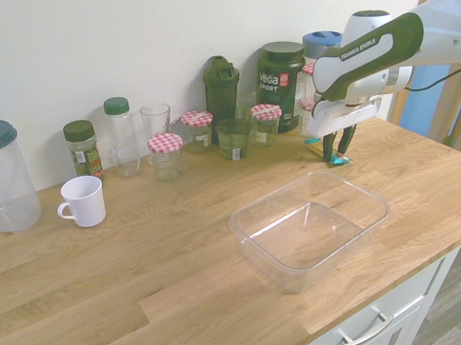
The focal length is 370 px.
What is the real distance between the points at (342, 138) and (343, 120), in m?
0.09
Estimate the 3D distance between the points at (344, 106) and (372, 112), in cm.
10.8
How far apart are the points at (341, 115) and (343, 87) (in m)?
0.20
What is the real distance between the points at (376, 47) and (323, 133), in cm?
30.1
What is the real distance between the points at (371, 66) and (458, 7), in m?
0.13
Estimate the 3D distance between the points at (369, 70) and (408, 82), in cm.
15.0
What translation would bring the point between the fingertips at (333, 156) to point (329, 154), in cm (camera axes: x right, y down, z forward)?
-2.4, -0.1, -3.3
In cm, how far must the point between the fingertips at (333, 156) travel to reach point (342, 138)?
4.9
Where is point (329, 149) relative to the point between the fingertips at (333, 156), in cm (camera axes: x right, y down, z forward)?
-2.8, -1.2, -4.4
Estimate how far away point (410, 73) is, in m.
0.67
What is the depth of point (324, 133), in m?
0.85
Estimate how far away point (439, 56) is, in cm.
50.3
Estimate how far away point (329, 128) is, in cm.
84.7
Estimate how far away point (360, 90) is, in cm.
67.7
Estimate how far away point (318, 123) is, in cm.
82.0
